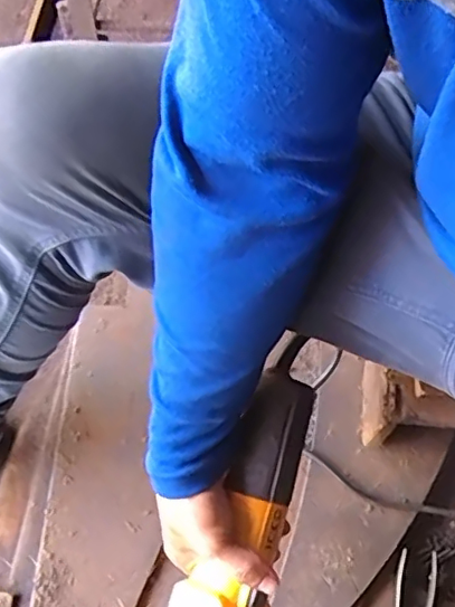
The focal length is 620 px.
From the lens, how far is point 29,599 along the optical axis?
25.26 inches

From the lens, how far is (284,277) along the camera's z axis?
1.282ft

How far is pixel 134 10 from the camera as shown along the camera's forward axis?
103.0 centimetres

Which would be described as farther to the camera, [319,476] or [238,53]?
[319,476]

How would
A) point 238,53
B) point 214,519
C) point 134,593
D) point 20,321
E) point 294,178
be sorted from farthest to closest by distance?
1. point 134,593
2. point 20,321
3. point 214,519
4. point 294,178
5. point 238,53

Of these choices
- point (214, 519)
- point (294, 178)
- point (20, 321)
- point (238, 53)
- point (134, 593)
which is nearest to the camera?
point (238, 53)

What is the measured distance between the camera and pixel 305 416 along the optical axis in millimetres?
509

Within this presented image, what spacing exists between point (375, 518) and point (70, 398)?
36.7 cm

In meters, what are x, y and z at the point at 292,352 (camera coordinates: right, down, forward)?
(0.055, 0.042, 0.526)

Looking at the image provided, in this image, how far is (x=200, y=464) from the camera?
1.502ft

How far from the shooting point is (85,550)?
65.0cm

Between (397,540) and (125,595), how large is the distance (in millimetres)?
291

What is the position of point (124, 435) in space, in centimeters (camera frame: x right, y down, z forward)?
(-11.6, 15.0, 70.6)

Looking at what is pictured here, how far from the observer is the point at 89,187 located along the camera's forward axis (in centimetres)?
41.7

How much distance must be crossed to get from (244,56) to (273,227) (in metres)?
0.10

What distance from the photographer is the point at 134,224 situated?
0.44 meters

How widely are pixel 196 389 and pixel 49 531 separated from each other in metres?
0.34

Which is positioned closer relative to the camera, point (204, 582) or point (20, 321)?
point (204, 582)

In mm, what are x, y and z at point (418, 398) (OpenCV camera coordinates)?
(178, 88, 565)

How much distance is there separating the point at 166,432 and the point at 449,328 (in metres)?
0.21

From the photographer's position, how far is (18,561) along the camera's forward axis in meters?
0.67

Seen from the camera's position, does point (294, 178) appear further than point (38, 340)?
No

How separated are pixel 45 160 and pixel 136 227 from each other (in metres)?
0.07
